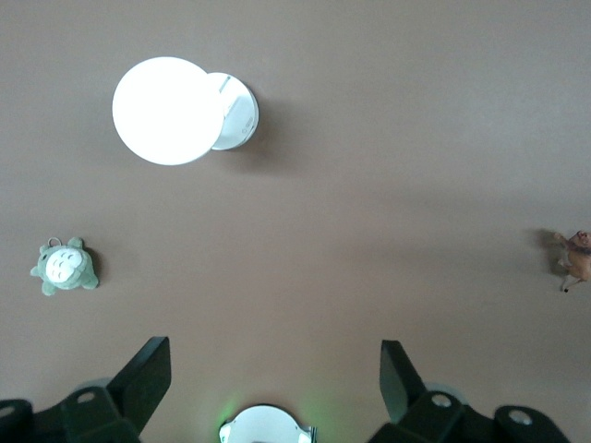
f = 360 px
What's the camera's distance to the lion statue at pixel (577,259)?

Approximately 57.3 centimeters.

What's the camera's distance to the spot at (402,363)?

Approximately 12.9 centimeters.

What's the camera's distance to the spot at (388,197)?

Approximately 61.4 centimeters.

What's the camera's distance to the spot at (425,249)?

Approximately 63.1 centimeters.

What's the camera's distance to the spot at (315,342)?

Approximately 68.5 centimeters.

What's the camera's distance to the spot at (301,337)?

Approximately 68.4 centimeters.

